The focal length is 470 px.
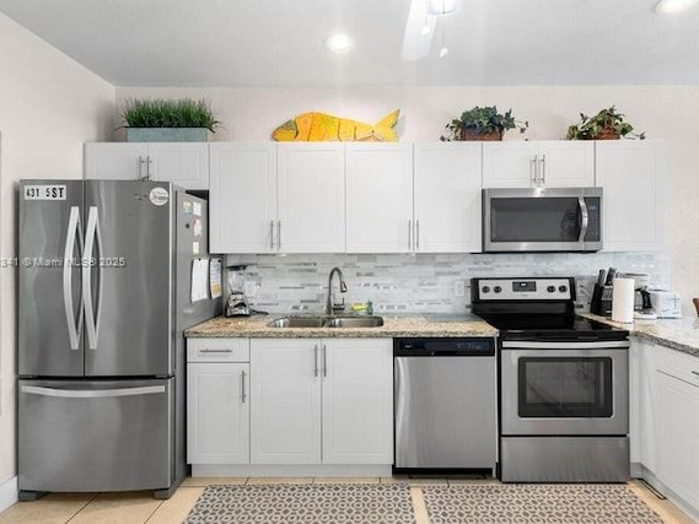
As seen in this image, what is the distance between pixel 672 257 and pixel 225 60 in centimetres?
344

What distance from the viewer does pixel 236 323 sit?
300cm

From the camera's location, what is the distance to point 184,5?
93.5 inches

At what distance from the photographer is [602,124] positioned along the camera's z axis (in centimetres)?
314

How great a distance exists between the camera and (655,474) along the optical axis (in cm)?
257

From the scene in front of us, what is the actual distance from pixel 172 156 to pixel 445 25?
6.22 ft

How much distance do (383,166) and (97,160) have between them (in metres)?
1.92

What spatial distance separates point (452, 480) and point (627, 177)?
88.3 inches

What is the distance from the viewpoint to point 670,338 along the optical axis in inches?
95.0

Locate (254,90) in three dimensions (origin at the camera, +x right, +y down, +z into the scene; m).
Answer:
(-0.71, -1.28, 3.49)

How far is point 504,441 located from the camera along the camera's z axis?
8.90 ft

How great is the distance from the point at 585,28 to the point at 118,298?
2969 mm

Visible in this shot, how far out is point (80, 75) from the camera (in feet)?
10.2

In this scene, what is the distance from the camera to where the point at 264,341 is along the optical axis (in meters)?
2.77

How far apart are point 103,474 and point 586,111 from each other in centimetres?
392

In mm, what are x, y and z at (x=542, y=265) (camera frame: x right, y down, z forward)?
(1414, 27, 3424)

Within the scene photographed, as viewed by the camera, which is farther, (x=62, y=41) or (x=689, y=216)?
(x=689, y=216)

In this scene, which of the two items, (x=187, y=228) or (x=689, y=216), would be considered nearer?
(x=187, y=228)

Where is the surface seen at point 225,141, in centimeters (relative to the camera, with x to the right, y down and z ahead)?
(-89, -87, 337)

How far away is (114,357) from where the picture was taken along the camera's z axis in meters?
2.52

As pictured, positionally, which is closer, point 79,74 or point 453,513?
point 453,513
